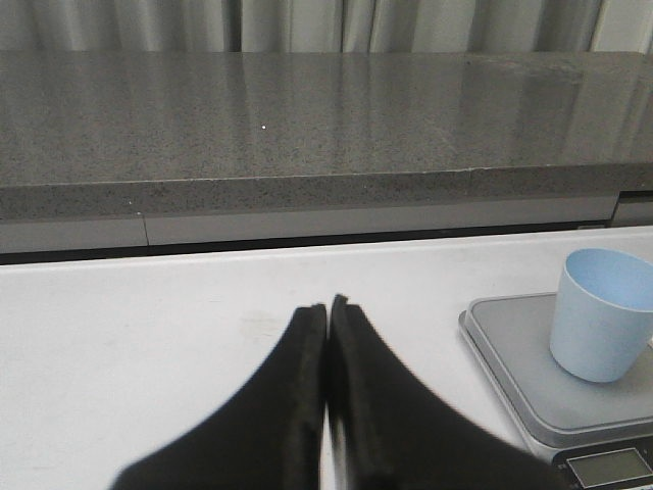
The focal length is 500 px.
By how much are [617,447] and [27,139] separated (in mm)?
681

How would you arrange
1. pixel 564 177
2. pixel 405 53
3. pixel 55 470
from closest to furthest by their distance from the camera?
pixel 55 470, pixel 564 177, pixel 405 53

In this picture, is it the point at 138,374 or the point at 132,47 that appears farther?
the point at 132,47

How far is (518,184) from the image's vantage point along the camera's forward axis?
0.602m

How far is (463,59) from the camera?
1.069m

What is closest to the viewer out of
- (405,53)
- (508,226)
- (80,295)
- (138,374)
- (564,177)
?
(138,374)

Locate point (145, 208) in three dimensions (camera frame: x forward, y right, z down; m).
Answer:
(0.545, -0.198, -0.015)

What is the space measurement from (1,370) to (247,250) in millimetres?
264

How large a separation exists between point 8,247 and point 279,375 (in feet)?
1.907

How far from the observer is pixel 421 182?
57.9 cm

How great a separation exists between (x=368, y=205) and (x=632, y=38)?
38.52 inches

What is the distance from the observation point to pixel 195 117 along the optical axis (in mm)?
702

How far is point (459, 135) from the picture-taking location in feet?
2.220

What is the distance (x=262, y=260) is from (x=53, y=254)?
23.4 centimetres

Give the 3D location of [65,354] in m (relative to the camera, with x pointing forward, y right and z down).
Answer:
(0.446, -0.231, 0.117)

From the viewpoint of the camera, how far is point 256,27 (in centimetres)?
105.4

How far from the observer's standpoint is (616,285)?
0.388 metres

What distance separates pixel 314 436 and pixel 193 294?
0.466 meters

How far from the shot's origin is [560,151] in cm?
63.2

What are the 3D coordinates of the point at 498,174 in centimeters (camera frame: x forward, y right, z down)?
(59.1, 20.1, -5.7)

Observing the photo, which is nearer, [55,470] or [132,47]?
[55,470]

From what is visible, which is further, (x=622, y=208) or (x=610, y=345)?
(x=622, y=208)

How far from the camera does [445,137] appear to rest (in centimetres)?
66.7
